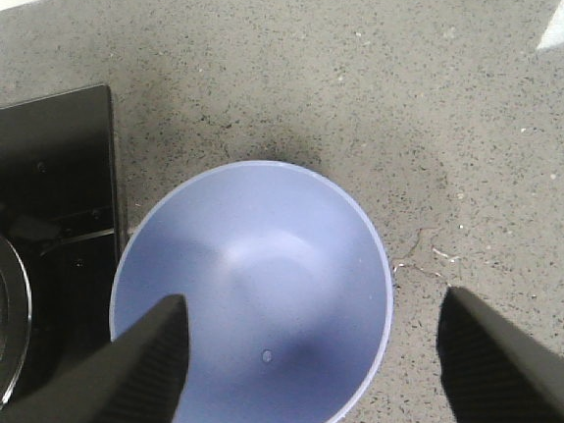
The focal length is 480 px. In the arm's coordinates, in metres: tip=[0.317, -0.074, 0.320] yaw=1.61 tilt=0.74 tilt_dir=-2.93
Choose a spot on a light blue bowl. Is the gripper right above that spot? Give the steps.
Light blue bowl: at (255, 284)
Spot straight below the gripper: (363, 354)
Gap right in the picture ≈ -0.070 m
Gap up in the picture ≈ 0.049 m
Picture right, in the arm's axes = (cos(yaw), sin(yaw)) = (cos(1.61), sin(1.61)) = (-0.039, 0.999)
Picture up, in the arm's axes = (-sin(yaw), cos(yaw)) = (-0.999, -0.039)
Move = gap right * picture right + gap up * picture up = -0.070 * (-0.039, 0.999) + 0.049 * (-0.999, -0.039) = (-0.046, -0.072) m
Target = tip + move = (0.317, -0.074) + (-0.046, -0.072) = (0.271, -0.146) m
Distance to move = sqrt((-0.046)^2 + (-0.072)^2) = 0.085 m
Lined up (within 0.02 m)? 0.085 >= 0.02, so no
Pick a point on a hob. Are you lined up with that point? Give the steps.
Hob: at (60, 166)
Spot straight below the gripper: (363, 354)
Gap right in the picture ≈ -0.223 m
Gap up in the picture ≈ 0.147 m
Picture right, in the arm's axes = (cos(yaw), sin(yaw)) = (cos(1.61), sin(1.61)) = (-0.039, 0.999)
Picture up, in the arm's axes = (-sin(yaw), cos(yaw)) = (-0.999, -0.039)
Move = gap right * picture right + gap up * picture up = -0.223 * (-0.039, 0.999) + 0.147 * (-0.999, -0.039) = (-0.138, -0.229) m
Target = tip + move = (0.317, -0.074) + (-0.138, -0.229) = (0.179, -0.303) m
Distance to move = sqrt((-0.138)^2 + (-0.229)^2) = 0.267 m
Lined up (within 0.02 m)? 0.267 >= 0.02, so no
